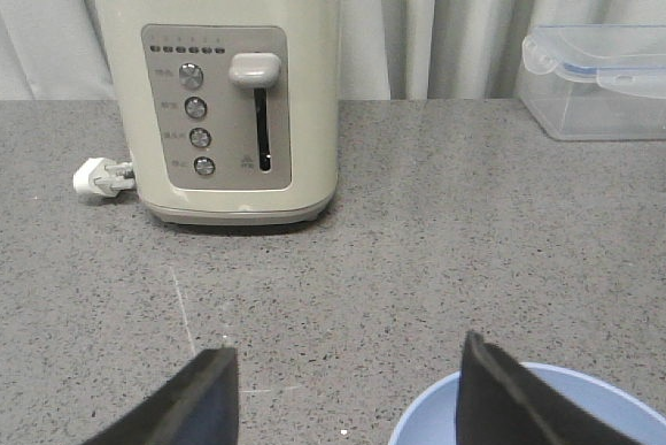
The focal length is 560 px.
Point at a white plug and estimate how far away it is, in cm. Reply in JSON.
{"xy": [103, 177], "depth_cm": 44.2}
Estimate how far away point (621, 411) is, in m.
0.250
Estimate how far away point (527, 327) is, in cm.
35.7
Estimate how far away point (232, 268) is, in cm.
39.5
